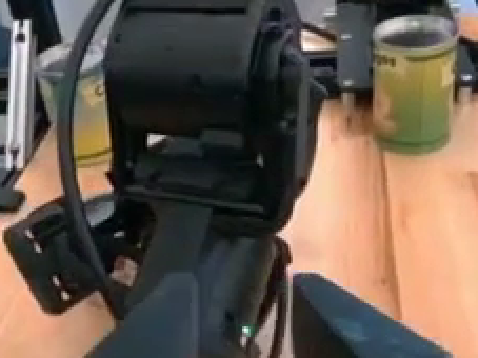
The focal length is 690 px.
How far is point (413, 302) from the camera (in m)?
0.45
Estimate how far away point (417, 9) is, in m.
0.63
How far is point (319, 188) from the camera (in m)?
0.57
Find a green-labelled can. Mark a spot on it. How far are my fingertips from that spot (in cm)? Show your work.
Where the fingertips would meet: pixel (250, 299), depth ≈ 10.9 cm
Green-labelled can: pixel (413, 38), depth ≈ 56.1 cm
Forward = object depth - fingertip depth = 56.1 - 10.9 = 45.2 cm
Right of the fingertips ≈ 17.7 cm
Down from the fingertips ≈ -13.6 cm
Distance = sqrt(forward^2 + right^2 + down^2) = sqrt(45.2^2 + 17.7^2 + (-13.6)^2) = 50.4 cm
